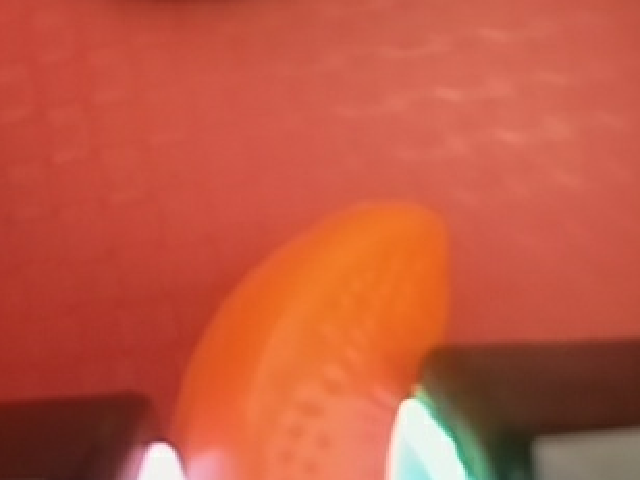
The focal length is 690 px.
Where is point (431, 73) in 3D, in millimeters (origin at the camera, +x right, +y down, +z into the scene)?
(18, -27, 110)

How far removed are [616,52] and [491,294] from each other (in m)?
0.044

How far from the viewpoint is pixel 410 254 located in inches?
3.96

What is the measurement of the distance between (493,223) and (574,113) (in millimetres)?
22

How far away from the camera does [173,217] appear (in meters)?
0.111

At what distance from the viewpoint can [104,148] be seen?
11.1cm

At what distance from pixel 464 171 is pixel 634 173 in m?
0.028

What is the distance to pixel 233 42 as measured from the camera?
0.361 ft

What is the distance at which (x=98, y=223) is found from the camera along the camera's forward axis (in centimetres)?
11.1

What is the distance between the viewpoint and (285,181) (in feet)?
0.364

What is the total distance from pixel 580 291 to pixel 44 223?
3.49 inches

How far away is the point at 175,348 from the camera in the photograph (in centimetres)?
11.2

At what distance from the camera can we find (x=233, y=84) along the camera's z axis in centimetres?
11.0

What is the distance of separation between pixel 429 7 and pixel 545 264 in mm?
46

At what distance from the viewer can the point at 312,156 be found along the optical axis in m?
0.111

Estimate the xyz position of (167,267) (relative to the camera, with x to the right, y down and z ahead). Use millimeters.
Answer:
(-25, 4, 111)

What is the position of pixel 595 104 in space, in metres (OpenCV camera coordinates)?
(0.045, -0.022, 0.111)

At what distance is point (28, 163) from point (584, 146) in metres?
0.091
